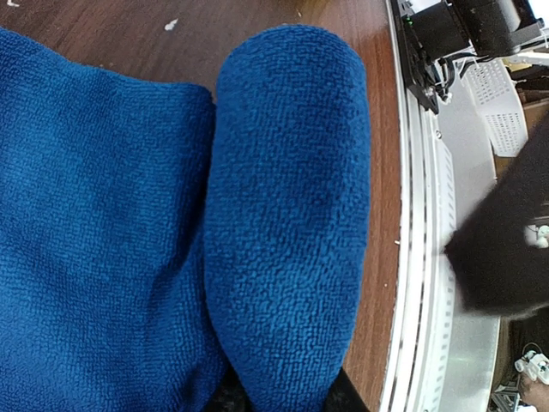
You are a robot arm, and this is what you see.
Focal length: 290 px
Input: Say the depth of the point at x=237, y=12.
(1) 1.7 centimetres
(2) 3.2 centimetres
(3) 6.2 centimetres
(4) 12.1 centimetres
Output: (4)
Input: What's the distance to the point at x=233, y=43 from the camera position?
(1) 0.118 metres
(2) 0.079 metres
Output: (1)
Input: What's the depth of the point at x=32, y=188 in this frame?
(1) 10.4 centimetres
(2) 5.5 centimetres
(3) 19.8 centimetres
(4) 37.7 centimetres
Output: (2)
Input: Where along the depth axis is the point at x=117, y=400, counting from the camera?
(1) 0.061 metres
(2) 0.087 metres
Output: (1)
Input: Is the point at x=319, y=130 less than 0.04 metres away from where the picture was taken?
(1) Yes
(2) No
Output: (2)
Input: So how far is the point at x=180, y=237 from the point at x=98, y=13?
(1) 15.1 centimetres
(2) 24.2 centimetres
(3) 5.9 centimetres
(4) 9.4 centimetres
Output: (4)
